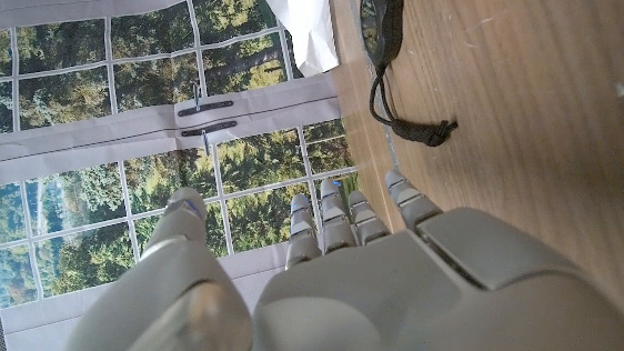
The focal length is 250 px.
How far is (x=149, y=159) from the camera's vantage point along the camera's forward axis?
527 mm

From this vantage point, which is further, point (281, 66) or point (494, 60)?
point (281, 66)

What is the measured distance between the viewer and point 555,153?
0.367ft

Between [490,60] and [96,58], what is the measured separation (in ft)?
2.460

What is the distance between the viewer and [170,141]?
0.536m

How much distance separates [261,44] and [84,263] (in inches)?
22.92

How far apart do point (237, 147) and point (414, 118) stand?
0.414 meters

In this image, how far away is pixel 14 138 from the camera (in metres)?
0.506

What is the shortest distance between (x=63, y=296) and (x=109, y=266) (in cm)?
10.3

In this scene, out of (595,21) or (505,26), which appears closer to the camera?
(595,21)

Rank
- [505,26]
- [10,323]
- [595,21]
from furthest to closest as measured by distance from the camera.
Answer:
[10,323], [505,26], [595,21]

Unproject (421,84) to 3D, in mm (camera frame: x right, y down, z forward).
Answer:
(88, -67, 206)

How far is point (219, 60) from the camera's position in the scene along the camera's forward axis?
22.85 inches

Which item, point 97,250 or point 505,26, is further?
point 97,250

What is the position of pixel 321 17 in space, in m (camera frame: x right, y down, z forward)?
(0.014, -0.234, 0.408)

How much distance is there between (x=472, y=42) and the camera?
143 millimetres

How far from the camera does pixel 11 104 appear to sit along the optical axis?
518 millimetres

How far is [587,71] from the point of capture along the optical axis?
0.094 meters

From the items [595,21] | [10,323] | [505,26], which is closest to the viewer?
[595,21]

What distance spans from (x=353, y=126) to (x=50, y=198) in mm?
642

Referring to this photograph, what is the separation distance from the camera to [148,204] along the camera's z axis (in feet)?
1.697

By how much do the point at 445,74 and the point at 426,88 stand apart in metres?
0.027

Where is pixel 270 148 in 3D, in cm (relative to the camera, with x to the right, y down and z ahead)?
(-9.5, -5.6, 55.7)
